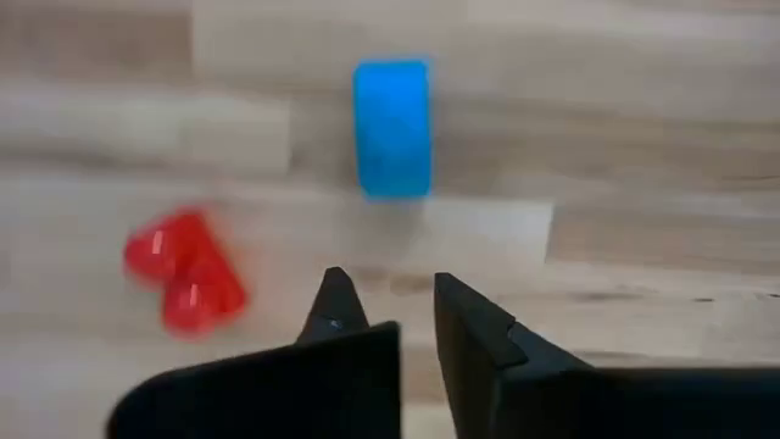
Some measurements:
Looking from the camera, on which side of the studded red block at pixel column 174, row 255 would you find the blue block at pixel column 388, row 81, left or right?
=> Right
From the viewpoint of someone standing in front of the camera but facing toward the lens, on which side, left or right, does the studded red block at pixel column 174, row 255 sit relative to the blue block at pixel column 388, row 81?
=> Right
